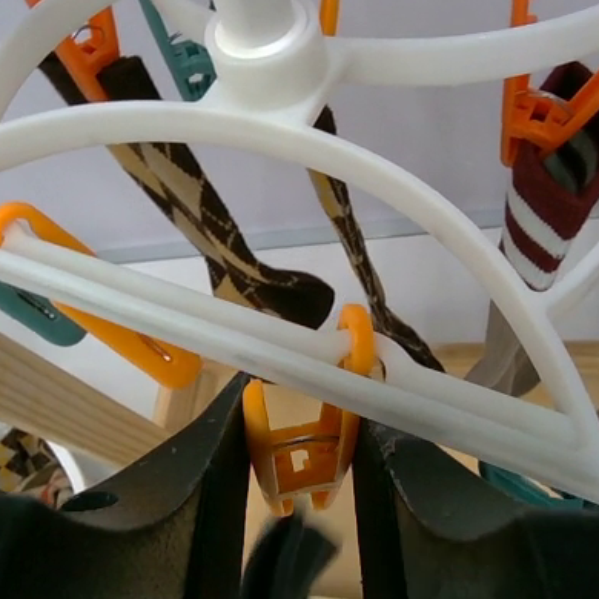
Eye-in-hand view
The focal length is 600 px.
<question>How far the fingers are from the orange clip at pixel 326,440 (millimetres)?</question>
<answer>28</answer>
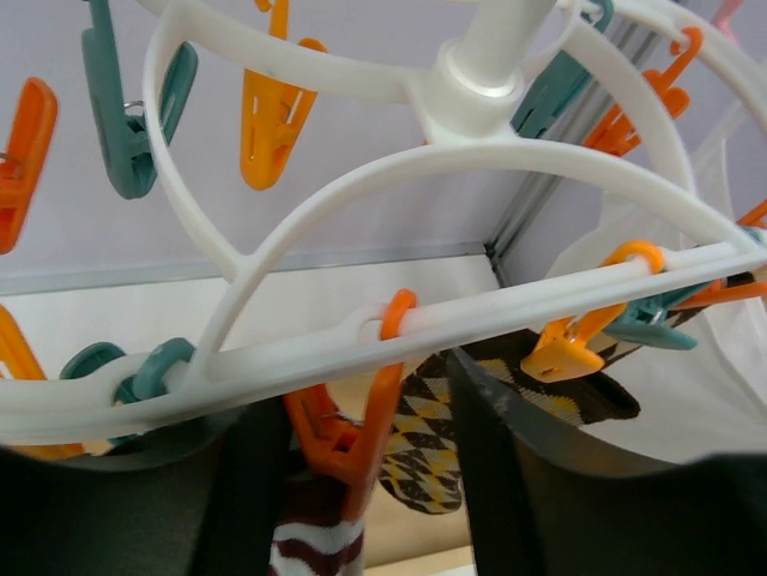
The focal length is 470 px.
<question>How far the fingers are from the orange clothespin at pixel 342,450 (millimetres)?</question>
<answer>33</answer>
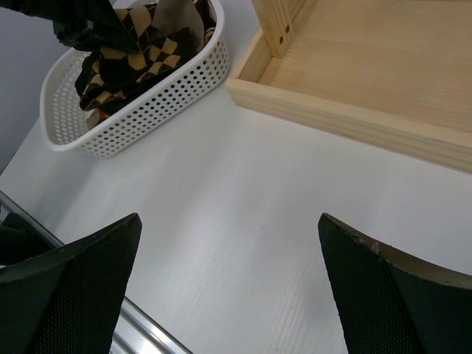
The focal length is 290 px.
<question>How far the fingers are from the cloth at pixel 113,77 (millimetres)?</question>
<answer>383</answer>
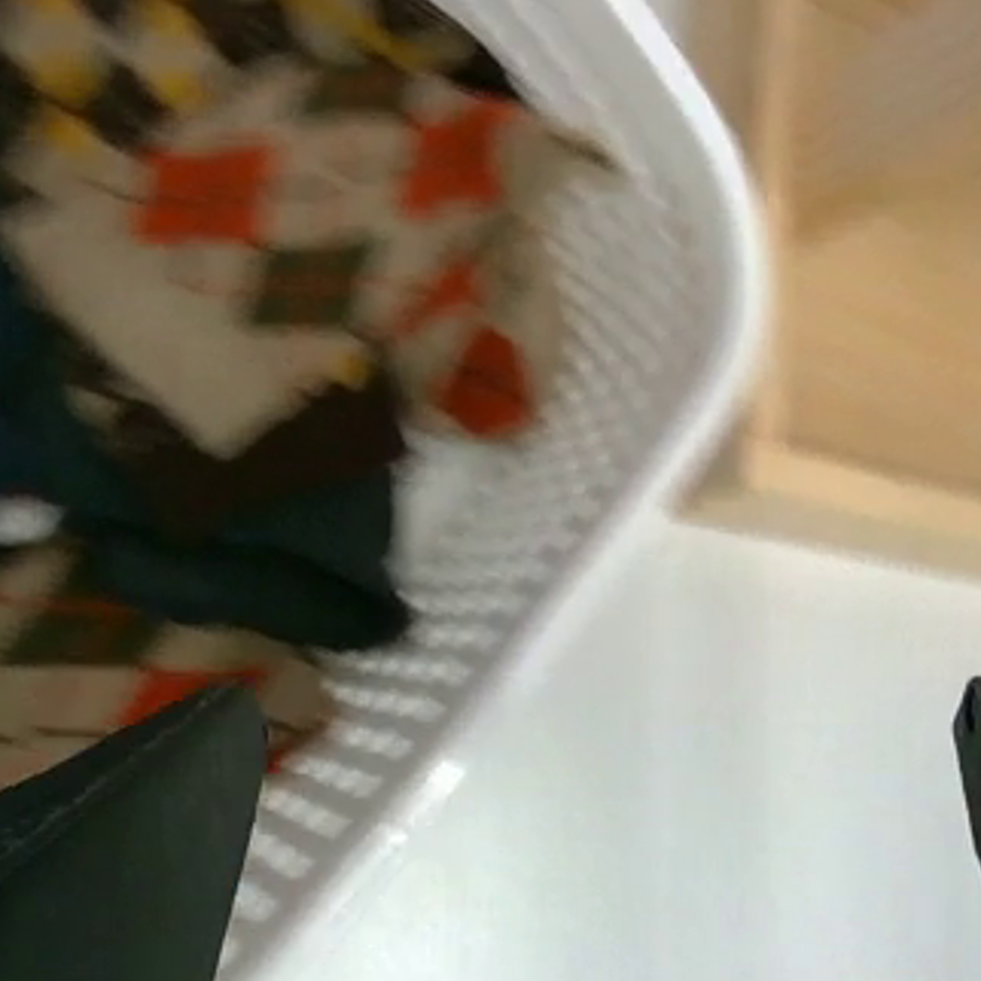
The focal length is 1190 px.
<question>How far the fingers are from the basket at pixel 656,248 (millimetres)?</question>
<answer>228</answer>
